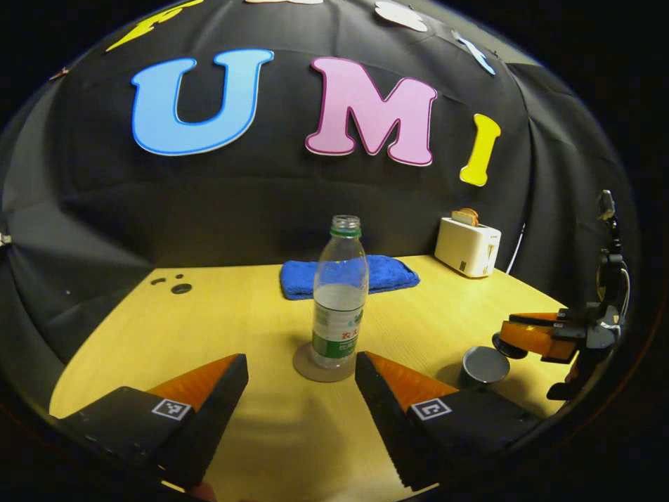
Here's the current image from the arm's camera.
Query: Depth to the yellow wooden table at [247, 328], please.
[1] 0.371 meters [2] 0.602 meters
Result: [1]
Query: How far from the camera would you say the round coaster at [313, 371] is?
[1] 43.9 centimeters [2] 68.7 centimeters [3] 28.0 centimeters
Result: [3]
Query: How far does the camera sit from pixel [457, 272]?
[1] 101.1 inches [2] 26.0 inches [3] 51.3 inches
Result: [2]
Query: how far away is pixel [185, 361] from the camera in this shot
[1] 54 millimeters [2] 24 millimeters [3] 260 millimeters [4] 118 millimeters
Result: [3]
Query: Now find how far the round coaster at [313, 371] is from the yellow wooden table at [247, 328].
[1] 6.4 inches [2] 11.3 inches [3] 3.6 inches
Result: [1]
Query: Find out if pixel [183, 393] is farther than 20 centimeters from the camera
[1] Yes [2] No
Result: [2]
